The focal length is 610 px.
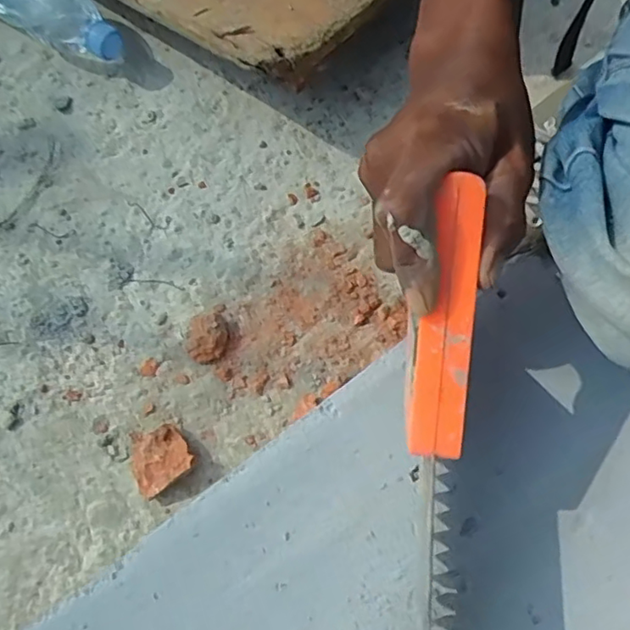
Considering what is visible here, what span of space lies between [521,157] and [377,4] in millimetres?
335

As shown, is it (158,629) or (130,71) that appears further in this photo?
(130,71)

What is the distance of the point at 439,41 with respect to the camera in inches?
11.36

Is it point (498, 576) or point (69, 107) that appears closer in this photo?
point (498, 576)

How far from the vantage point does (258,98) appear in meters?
0.603

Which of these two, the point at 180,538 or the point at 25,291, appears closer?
the point at 180,538

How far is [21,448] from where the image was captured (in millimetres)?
497

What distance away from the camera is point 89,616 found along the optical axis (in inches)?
12.78

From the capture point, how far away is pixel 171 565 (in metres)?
0.331

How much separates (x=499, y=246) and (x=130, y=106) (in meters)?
0.483

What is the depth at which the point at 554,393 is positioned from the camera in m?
0.354

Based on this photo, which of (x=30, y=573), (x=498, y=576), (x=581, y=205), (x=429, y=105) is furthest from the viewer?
(x=30, y=573)

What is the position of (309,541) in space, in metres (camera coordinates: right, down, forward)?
(-0.003, 0.120, 0.331)

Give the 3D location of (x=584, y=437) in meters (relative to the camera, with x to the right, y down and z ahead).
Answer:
(0.153, 0.069, 0.345)

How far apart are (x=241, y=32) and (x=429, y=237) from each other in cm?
35.4

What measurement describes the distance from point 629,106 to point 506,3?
83 millimetres

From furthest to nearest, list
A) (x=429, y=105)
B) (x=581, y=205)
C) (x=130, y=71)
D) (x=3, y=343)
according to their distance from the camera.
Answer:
(x=130, y=71)
(x=3, y=343)
(x=429, y=105)
(x=581, y=205)

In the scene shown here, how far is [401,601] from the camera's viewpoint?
319mm

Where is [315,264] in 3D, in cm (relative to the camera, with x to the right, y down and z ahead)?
(0.0, -4.6, 54.3)

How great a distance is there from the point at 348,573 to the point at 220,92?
0.463 metres

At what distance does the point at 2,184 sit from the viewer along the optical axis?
22.47 inches

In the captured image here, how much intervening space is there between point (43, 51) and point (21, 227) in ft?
0.660

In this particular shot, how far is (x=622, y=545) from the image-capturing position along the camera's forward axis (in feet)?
1.062
